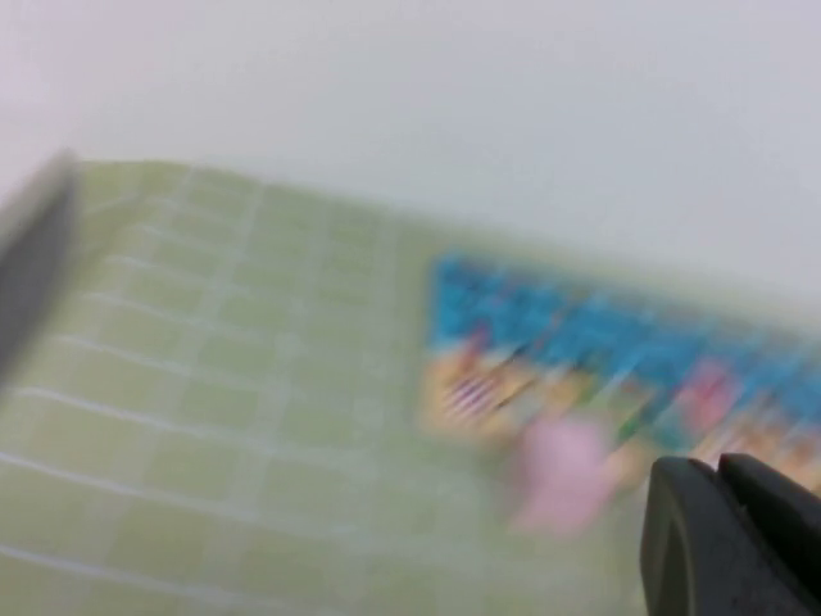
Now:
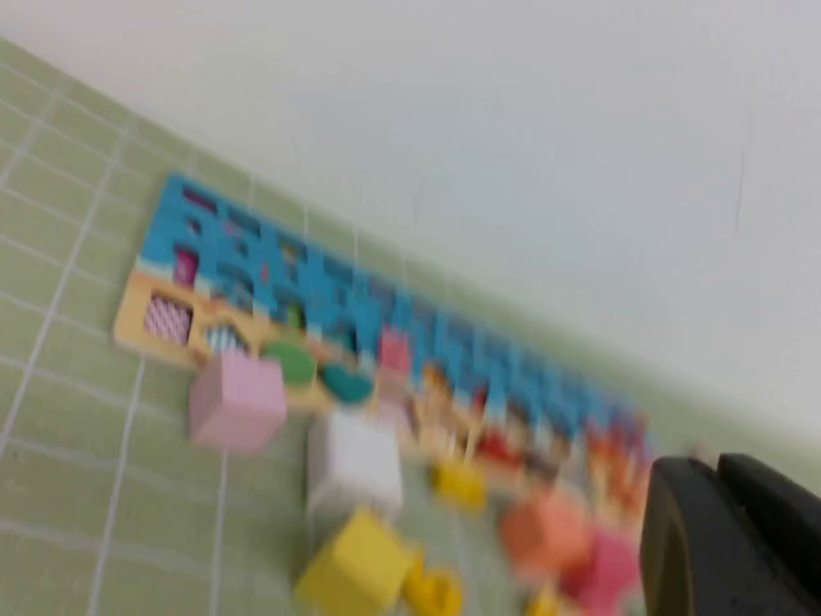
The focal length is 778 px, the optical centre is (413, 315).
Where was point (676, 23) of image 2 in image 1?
out of view
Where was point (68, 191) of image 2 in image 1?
[361, 300]
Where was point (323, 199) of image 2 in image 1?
[583, 246]
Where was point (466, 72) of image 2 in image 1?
[700, 70]
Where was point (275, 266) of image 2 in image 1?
[560, 319]
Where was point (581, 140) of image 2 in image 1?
out of view
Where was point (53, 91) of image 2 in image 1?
[323, 221]
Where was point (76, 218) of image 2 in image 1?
[374, 321]
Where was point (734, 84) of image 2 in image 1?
out of view
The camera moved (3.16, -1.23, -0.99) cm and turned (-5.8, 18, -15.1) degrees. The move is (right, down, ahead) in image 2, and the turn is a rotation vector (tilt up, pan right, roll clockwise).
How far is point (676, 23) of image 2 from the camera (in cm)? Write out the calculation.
Match in image 1: out of view, so can't triangulate
Estimated depth ~ 60.1 cm
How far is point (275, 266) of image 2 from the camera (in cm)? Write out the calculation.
Match in image 1: (560, 319)
Lens distortion: small
Corrected for the turn = (560, 319) rotated by (5.8, -18, 15.1) degrees = (320, 246)
Disparity in x = 320 - 275 = 45 px
Pixels from centre = 320 - 413 = -93 px
Depth = (focal length * move right - pixels from centre * move ahead) / disparity = (778 * 3.16 - (-93) * (-0.99)) / 45 = (2458.48 - 92.07) / 45 = 2366.41 / 45 = 52.6 cm
